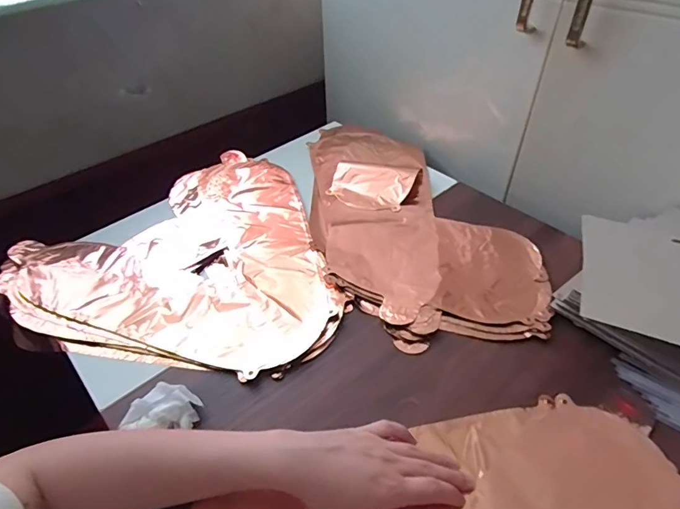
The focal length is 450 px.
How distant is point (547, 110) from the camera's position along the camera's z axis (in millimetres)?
604

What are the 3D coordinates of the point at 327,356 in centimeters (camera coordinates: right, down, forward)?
(-1.4, 10.9, 47.1)

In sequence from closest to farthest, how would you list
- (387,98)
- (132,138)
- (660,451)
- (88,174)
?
1. (660,451)
2. (88,174)
3. (132,138)
4. (387,98)

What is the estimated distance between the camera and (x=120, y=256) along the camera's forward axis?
57.0cm

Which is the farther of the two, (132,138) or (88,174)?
(132,138)

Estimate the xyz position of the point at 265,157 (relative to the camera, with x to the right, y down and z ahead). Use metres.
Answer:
(-0.129, -0.165, 0.767)

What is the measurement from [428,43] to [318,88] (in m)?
0.290

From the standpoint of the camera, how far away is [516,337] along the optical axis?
0.485 meters

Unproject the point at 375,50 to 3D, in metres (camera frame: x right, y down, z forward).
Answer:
(0.079, -0.460, 1.037)

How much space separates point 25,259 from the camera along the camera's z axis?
0.556 m

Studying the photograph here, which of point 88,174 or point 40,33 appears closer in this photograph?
point 40,33

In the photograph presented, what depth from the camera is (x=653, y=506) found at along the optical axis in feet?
1.196

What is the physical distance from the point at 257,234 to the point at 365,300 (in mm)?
183

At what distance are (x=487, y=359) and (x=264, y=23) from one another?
0.938 m

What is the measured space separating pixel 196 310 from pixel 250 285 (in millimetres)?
71

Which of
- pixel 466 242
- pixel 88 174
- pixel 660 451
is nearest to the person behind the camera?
pixel 660 451

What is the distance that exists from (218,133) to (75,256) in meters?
0.419

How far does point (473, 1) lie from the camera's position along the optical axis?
40.97 inches

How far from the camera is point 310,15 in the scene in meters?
1.162

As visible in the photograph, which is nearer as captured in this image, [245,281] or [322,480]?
[322,480]

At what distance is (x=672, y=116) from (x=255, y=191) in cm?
52.9

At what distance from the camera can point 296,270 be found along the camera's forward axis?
1.813 feet

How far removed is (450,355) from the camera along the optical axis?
1.551 feet
